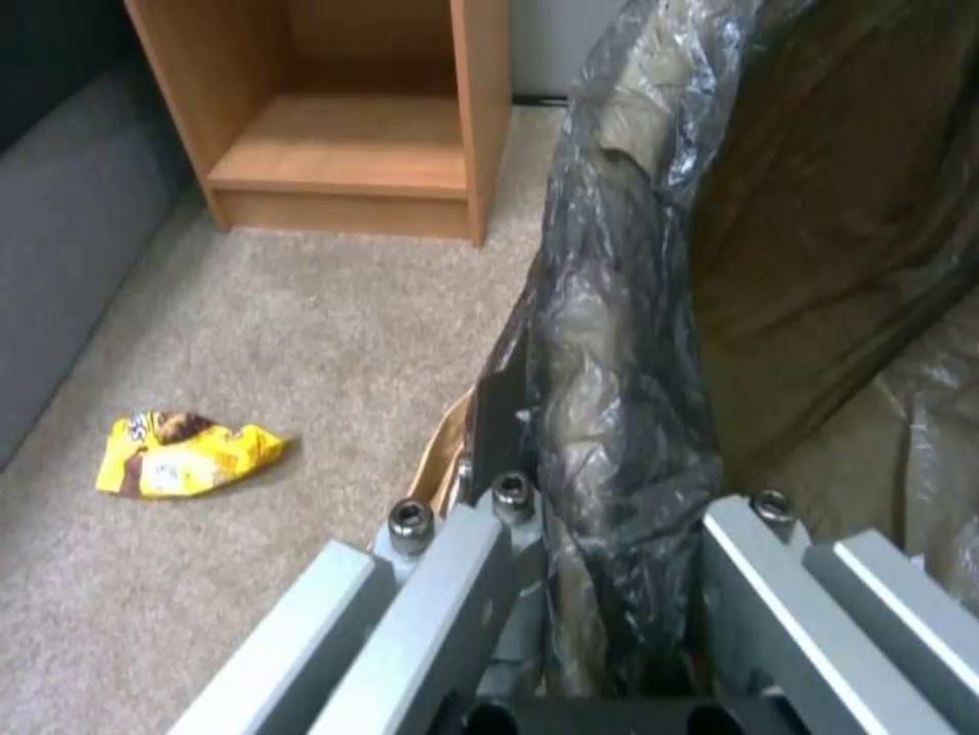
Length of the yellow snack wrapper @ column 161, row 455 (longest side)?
Approx. 16.7 cm.
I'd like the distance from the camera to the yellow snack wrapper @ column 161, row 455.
Approx. 48.0 cm.
